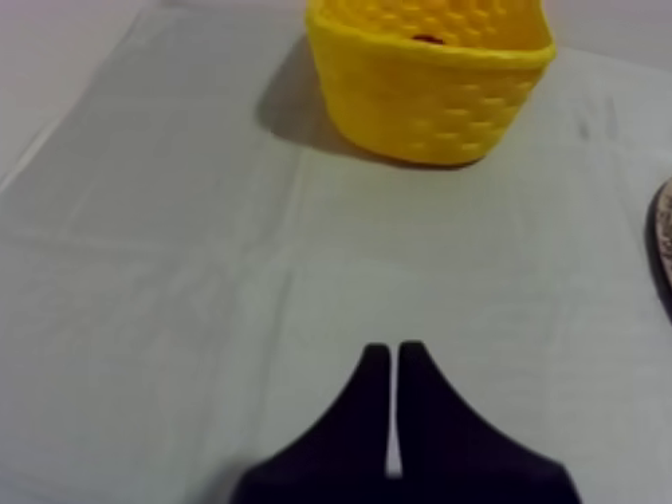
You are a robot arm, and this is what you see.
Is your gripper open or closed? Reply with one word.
Closed
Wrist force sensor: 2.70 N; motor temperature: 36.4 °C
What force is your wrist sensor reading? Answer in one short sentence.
My wrist force sensor reads 2.70 N.
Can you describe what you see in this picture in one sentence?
A yellow basket with a woven texture sits on a pale cloth-covered surface, with the edge of a patterned, rounded object at the right and my dark gripper fingers at the bottom.
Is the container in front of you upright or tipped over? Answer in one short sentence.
The container is upright.
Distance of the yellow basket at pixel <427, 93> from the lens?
35.3 centimetres
